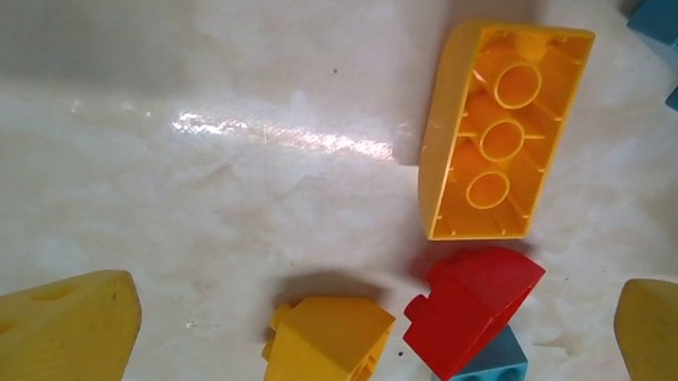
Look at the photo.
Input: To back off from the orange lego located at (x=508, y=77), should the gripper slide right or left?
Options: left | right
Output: left
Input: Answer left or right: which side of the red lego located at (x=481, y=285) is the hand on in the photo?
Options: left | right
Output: left
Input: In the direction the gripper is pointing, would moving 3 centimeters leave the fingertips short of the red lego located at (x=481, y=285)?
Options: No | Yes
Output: Yes
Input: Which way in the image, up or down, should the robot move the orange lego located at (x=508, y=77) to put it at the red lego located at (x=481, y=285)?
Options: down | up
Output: down
